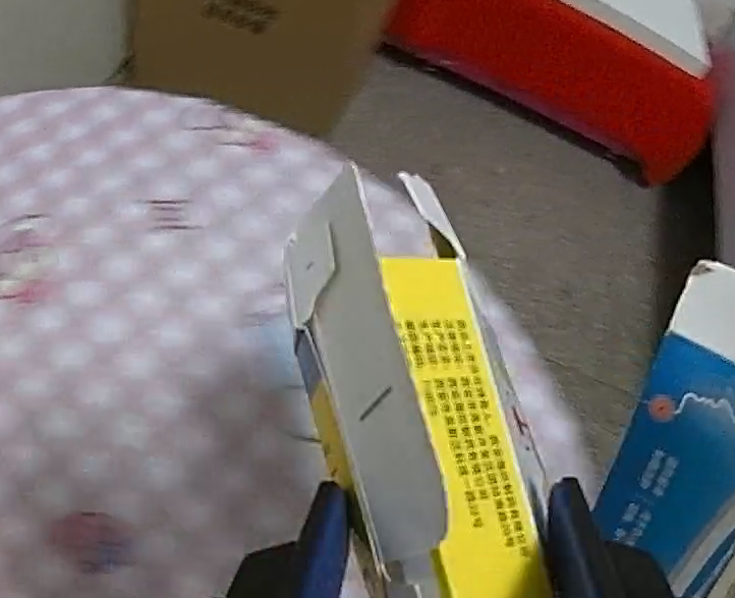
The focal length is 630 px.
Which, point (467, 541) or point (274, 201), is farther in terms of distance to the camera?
point (274, 201)

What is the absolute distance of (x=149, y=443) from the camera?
0.277 meters

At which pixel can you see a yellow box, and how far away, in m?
(441,435), 0.101 m

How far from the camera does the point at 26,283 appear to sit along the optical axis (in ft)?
0.966

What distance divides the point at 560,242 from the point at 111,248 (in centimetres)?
117.9

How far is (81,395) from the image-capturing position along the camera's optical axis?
0.912ft

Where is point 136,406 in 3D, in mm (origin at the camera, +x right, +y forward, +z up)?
(-111, 283, -50)

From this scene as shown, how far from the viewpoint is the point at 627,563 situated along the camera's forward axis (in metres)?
0.085

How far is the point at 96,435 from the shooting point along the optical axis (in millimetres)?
272

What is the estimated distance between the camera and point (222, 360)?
0.997 feet

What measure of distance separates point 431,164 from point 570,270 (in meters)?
0.383

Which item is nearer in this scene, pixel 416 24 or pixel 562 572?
pixel 562 572

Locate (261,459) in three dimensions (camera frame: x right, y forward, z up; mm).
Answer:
(-51, 287, -75)

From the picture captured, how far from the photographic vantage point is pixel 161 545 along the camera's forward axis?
0.257 meters

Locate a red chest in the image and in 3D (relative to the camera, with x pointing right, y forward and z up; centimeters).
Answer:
(543,48), at (36.9, 125.4, 55.4)

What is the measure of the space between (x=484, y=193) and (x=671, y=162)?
49.5 cm

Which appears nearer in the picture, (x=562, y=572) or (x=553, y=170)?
(x=562, y=572)

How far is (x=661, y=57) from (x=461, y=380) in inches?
53.79

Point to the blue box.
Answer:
(721, 445)

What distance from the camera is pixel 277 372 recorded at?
0.308 metres
